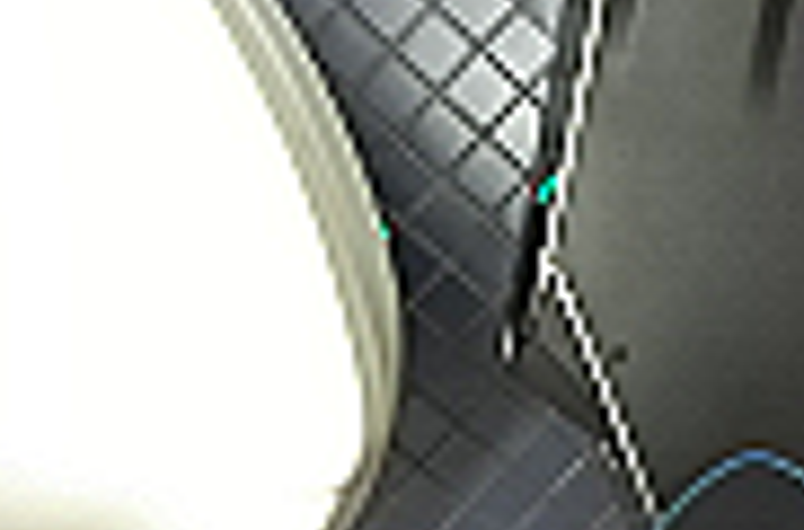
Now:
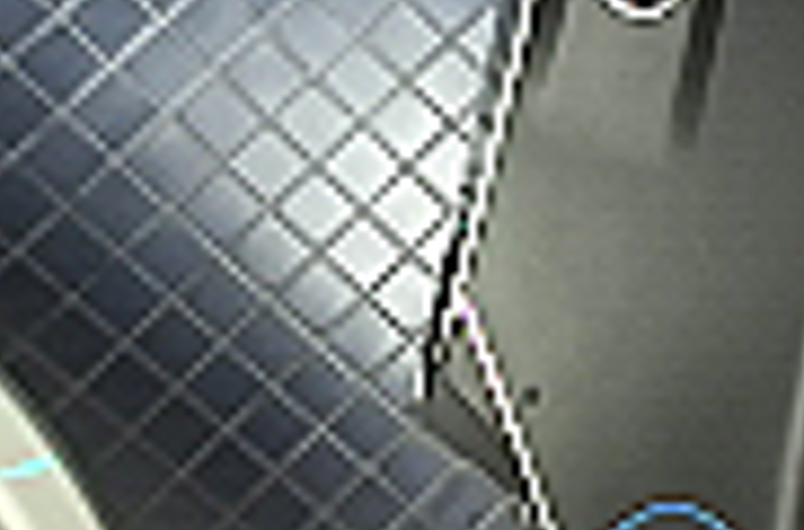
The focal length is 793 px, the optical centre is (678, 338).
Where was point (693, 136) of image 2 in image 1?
[772, 95]
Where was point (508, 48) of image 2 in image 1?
[588, 6]
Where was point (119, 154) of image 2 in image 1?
hidden
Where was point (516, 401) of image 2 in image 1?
[605, 357]
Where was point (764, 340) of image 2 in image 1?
out of view
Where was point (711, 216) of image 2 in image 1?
[789, 175]
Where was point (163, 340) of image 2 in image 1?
hidden
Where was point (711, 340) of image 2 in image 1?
[791, 297]
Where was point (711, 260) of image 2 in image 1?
[790, 219]
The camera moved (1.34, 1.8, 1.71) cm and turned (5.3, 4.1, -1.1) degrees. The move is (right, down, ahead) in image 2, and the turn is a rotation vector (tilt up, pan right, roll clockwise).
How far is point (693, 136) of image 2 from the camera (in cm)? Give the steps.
Same point in image 1: (772, 95)
Lens distortion: small
Without the rotation = (772, 95) rotated by (-5.3, -4.1, 1.1) degrees = (717, 176)
Disparity in y = 176 - 136 = 40 px
Pixels from centre = 176 - 338 = -162 px
Depth = (focal length · move down - pixels from centre · move ahead) / disparity = (793 · 1.8 - (-162) · 1.71) / 40 = (1427.4 - (-277.02)) / 40 = 1704.42 / 40 = 42.6 cm
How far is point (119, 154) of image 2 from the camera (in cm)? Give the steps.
Same point in image 1: hidden, so can't triangulate
Depth ≈ 59.8 cm
